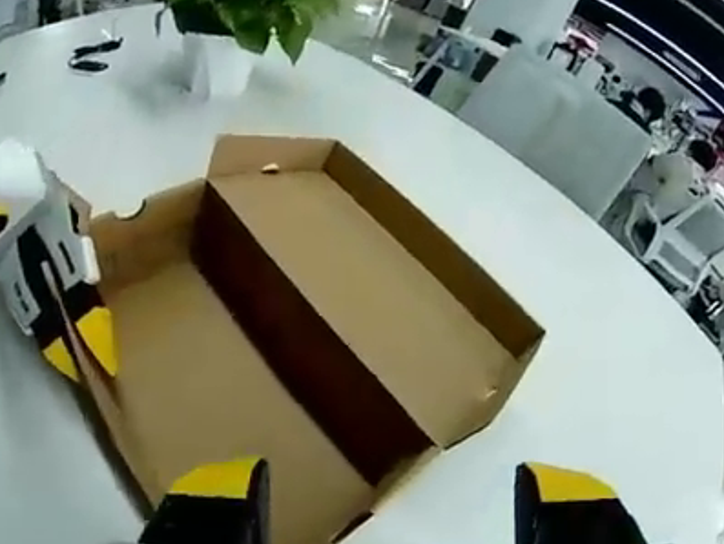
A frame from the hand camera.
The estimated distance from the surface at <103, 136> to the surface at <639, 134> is 107.6 centimetres.
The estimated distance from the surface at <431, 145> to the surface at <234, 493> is 58.5 centimetres.
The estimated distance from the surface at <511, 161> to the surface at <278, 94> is 42.3 centimetres.
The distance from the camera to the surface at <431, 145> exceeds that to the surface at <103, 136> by 17.6 centimetres.
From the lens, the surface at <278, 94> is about 56.8 centimetres away.
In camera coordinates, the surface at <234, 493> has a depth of 8.2 centimetres.
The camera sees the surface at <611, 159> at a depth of 77.0 centimetres.
